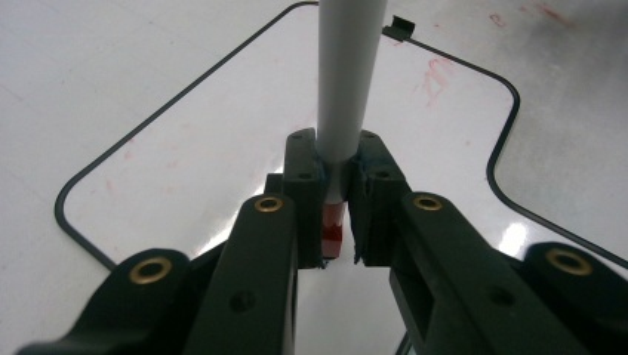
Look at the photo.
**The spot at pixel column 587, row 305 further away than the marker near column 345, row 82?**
no

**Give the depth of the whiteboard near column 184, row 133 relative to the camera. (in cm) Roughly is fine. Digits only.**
17

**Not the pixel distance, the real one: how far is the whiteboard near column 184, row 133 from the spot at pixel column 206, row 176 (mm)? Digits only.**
30

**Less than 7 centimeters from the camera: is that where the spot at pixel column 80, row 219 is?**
no

